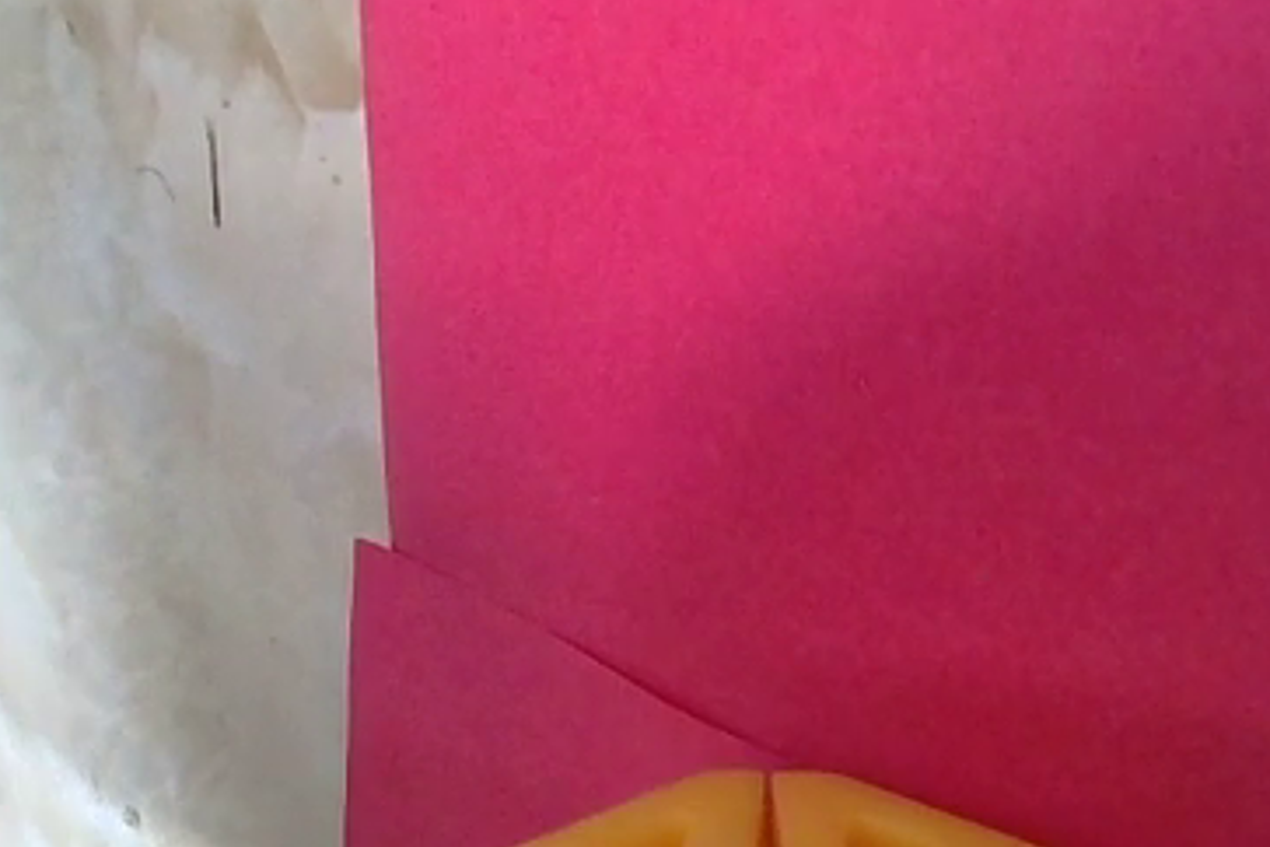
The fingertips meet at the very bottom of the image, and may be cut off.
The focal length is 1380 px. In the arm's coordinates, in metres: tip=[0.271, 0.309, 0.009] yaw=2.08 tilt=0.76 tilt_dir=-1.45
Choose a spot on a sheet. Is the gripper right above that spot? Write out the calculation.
Sheet: pixel (1117, 162)
Spot straight below the gripper: (784, 830)
Offset right in the picture: about 0.024 m
Offset up in the picture: about 0.046 m
Picture right, in the arm's axes = (cos(yaw), sin(yaw)) = (cos(2.08), sin(2.08)) = (-0.487, 0.873)
Picture up, in the arm's axes = (-sin(yaw), cos(yaw)) = (-0.873, -0.487)
Move = offset right * picture right + offset up * picture up = 0.024 * (-0.487, 0.873) + 0.046 * (-0.873, -0.487) = (-0.052, -0.001) m
Goal = tip + move = (0.271, 0.309) + (-0.052, -0.001) = (0.219, 0.308) m
Length of the move = sqrt((-0.052)^2 + (-0.001)^2) = 0.052 m
Lined up (within 0.02 m)? 0.052 >= 0.02, so no
